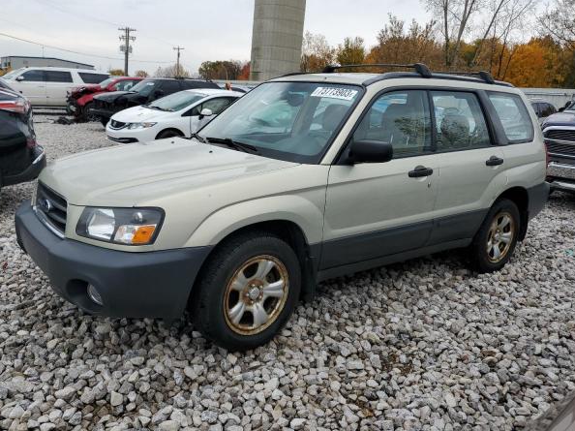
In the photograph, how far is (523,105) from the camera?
16.5ft

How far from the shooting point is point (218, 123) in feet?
13.8

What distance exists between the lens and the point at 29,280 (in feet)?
13.0

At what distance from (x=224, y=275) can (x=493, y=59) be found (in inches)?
1545

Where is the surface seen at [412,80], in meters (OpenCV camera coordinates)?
(1.00, -1.07, 3.98)

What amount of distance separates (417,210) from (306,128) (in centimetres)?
110

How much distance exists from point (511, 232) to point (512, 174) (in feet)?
2.12

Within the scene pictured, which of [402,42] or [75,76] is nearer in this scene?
[75,76]

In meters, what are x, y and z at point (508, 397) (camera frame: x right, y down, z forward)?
(1.33, 1.10, 3.02)

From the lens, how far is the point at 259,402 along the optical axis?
9.17ft

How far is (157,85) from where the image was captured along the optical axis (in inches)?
587

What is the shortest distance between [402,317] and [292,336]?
95 cm

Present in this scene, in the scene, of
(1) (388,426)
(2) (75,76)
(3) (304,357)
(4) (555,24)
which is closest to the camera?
(1) (388,426)

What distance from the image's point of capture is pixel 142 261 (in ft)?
8.57

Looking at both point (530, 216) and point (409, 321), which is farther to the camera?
point (530, 216)

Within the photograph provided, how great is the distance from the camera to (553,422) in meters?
1.53

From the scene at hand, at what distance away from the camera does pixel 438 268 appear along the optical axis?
4.88 metres

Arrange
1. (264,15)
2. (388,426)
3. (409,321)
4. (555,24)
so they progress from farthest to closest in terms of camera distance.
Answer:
(555,24) → (264,15) → (409,321) → (388,426)

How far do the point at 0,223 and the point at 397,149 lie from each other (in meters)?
4.35

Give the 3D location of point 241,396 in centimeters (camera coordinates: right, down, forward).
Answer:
(-26, 103, 282)

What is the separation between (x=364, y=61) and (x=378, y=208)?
4342cm

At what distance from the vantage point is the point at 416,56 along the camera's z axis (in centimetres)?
2963
